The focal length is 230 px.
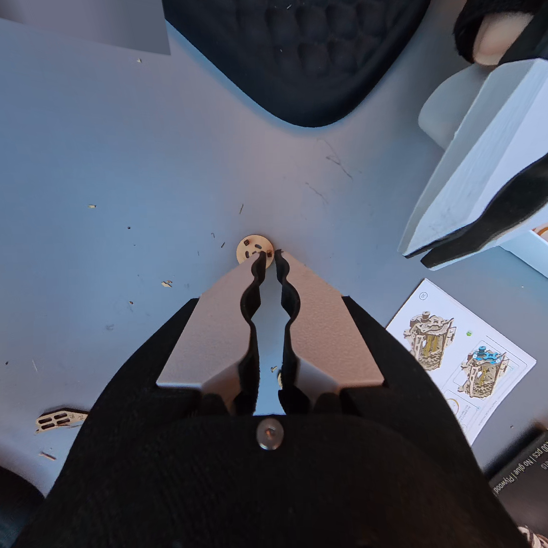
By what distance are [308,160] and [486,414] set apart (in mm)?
274

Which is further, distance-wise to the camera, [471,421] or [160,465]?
[471,421]

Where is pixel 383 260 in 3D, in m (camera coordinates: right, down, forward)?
(0.082, -0.010, 0.172)

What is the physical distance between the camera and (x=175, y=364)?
0.227 feet

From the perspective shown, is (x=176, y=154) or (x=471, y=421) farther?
(x=471, y=421)

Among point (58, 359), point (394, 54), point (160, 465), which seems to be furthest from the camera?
point (58, 359)

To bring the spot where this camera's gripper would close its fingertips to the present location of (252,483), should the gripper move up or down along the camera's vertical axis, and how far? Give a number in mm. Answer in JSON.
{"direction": "down", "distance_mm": 53}

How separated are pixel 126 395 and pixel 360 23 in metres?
0.196

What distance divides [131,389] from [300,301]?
0.062 metres

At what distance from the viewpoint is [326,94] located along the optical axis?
0.426 feet

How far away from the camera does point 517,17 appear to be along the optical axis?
0.068 meters

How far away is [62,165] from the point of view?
0.456 ft

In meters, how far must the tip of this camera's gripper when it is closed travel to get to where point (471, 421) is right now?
0.242

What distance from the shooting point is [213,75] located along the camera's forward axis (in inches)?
5.37

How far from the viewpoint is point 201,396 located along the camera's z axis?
62mm

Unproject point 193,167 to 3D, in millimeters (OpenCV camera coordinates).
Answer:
(-51, -68, 146)

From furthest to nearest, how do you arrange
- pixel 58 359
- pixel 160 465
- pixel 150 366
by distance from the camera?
pixel 58 359 → pixel 150 366 → pixel 160 465

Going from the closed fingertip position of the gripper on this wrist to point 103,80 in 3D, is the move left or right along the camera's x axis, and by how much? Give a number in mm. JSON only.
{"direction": "left", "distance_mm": 96}

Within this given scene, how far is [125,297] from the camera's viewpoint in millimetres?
160

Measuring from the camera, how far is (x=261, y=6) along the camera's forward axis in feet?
0.381

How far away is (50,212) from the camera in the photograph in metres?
0.144

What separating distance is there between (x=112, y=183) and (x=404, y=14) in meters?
0.191

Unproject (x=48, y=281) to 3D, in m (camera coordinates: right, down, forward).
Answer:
(-0.150, 0.005, 0.153)

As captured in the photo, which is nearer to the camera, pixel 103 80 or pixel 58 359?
pixel 103 80

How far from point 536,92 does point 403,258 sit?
0.121 m

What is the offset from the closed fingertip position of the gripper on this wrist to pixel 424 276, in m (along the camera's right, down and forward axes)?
(0.118, 0.015, 0.025)

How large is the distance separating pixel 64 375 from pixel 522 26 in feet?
0.944
